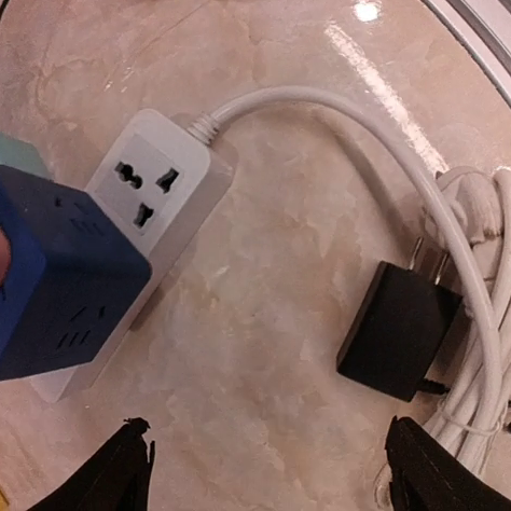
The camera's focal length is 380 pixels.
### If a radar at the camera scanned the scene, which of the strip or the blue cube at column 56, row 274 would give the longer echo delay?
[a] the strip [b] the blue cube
a

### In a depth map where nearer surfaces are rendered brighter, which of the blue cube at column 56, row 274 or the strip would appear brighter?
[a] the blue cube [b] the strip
a

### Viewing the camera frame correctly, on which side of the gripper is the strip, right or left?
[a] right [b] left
b

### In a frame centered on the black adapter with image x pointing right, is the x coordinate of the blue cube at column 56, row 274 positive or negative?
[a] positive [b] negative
b

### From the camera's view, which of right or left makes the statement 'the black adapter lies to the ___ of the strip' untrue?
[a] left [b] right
a

